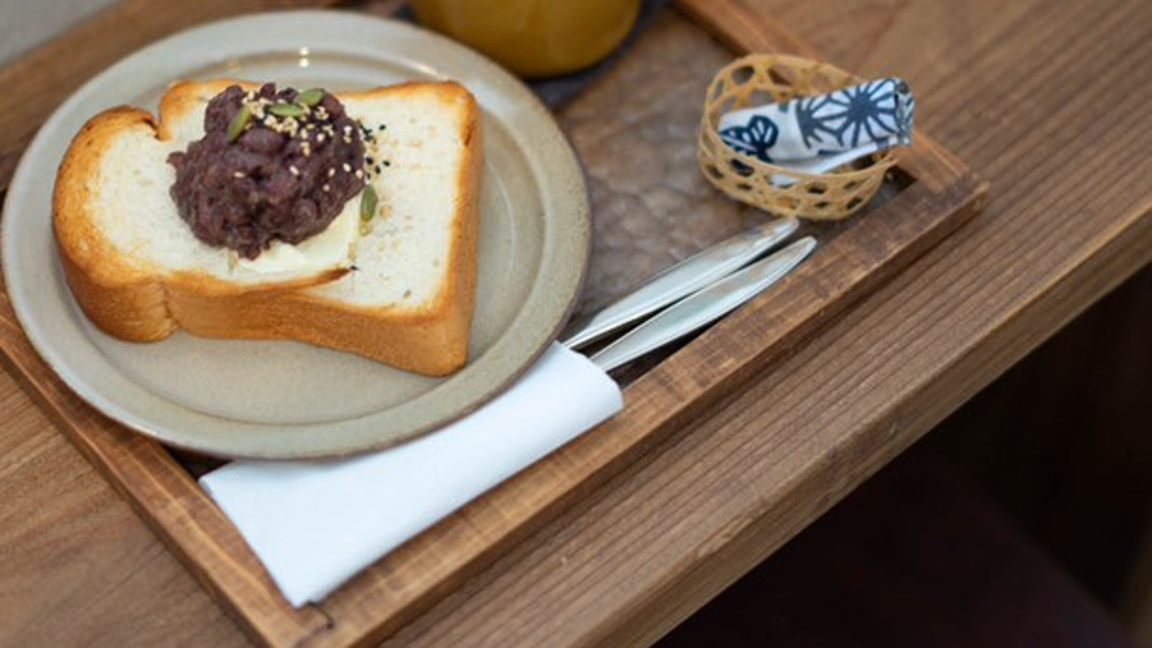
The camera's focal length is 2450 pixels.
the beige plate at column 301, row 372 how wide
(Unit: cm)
17.8
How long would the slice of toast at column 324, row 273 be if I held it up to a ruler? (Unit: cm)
12.8
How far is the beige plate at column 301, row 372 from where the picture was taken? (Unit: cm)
75.2
